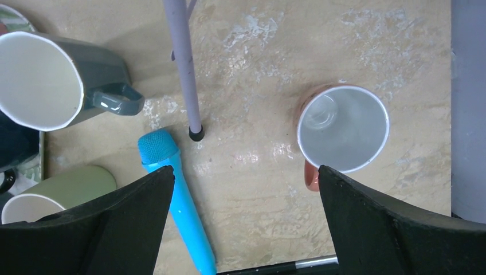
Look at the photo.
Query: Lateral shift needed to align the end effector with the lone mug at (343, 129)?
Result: Right: 112mm.
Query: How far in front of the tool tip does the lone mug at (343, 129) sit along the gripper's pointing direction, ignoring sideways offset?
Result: 124mm.
